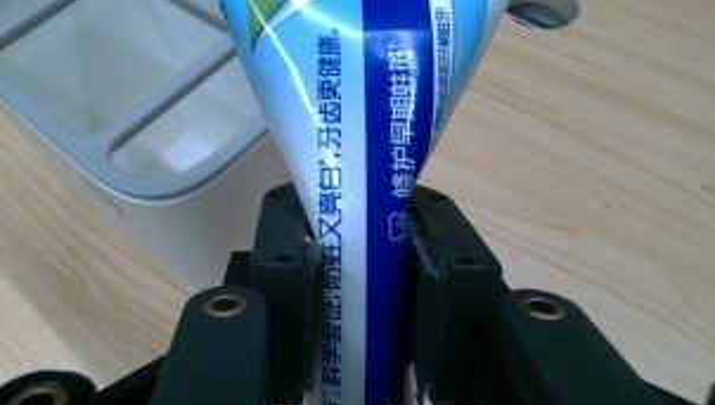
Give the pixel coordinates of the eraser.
No eraser in view, so I can't say.
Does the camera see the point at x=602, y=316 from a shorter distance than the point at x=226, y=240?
No
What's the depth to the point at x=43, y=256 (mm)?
Looks like 255 millimetres.
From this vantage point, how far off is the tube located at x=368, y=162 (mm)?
It's roughly 81 millimetres from the lens.
